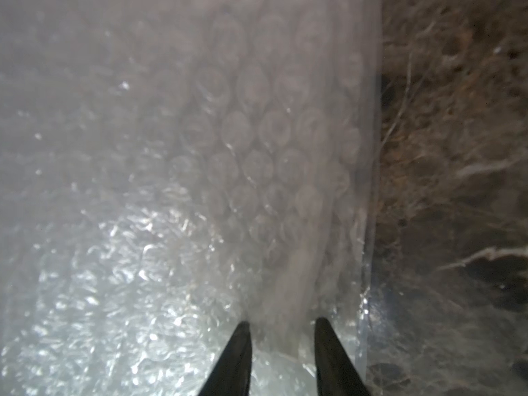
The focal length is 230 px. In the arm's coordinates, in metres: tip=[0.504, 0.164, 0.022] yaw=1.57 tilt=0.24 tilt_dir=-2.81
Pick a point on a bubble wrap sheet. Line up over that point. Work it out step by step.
Bubble wrap sheet: pixel (172, 221)
Where the gripper would land: (285, 325)
Offset right in the picture ≈ -0.045 m
Offset up in the picture ≈ 0.043 m
Picture right, in the arm's axes = (cos(yaw), sin(yaw)) = (cos(1.57), sin(1.57)) = (0.001, 1.000)
Picture up, in the arm's axes = (-sin(yaw), cos(yaw)) = (-1.000, 0.001)
Move = offset right · picture right + offset up · picture up = -0.045 · (0.001, 1.000) + 0.043 · (-1.000, 0.001) = (-0.043, -0.045) m
Goal = tip + move = (0.504, 0.164) + (-0.043, -0.045) = (0.461, 0.119) m
Length of the move = √((-0.043)² + (-0.045)²) = 0.062 m
Already lined up (within 0.02 m)? 0.062 ≥ 0.02, so no
